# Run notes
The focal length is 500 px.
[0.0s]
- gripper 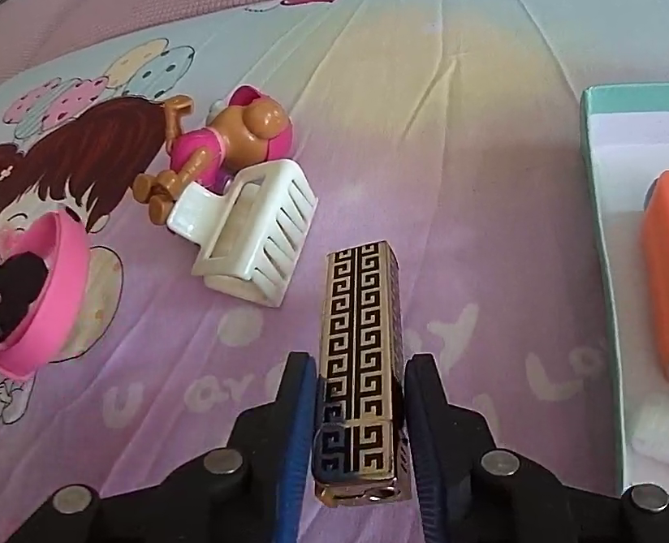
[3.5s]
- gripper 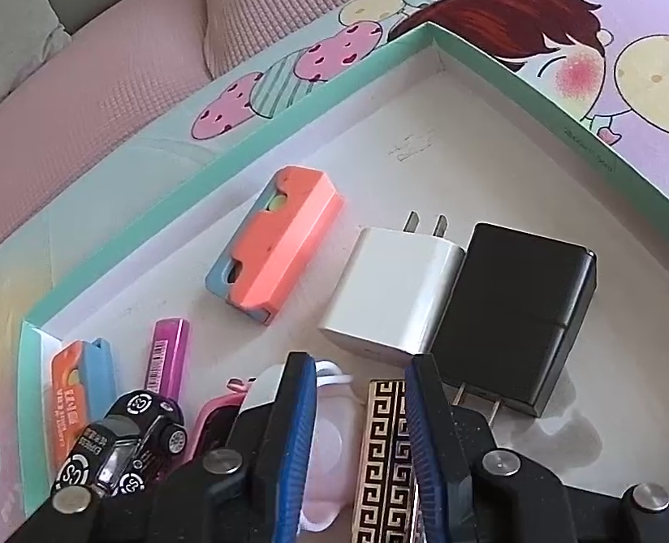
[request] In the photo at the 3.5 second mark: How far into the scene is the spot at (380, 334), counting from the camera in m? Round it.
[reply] approx. 0.16 metres
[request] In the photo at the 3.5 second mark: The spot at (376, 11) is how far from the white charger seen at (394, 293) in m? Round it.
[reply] approx. 0.24 metres
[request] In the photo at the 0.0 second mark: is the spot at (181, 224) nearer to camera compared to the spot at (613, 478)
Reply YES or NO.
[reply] NO
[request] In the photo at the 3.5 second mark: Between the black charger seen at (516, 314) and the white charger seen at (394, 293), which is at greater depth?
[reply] the white charger
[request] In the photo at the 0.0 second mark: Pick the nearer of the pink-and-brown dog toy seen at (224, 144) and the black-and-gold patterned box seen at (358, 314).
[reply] the black-and-gold patterned box
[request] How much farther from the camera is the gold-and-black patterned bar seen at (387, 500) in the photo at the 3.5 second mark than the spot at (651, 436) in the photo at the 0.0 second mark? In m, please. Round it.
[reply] 0.03 metres
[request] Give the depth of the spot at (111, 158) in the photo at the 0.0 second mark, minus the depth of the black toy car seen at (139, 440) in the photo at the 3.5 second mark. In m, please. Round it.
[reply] 0.10 metres
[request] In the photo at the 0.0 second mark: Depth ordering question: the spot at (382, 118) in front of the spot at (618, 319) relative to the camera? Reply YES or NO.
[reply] NO
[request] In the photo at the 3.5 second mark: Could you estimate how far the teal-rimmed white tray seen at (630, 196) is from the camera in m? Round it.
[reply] approx. 0.15 metres
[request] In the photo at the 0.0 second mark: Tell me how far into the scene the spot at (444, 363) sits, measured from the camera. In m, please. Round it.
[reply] approx. 0.16 metres
